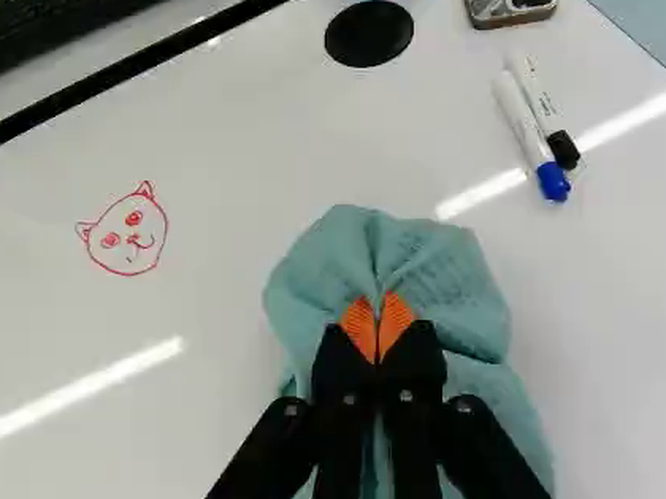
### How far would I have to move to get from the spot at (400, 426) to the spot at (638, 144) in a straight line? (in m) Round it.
About 0.30 metres, straight-line.

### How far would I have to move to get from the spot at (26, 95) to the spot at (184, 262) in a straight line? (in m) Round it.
About 0.31 metres, straight-line.

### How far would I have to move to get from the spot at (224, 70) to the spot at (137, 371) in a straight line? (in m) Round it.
About 0.30 metres, straight-line.

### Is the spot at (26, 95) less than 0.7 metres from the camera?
yes

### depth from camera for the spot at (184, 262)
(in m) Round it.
Maybe 0.33 metres.

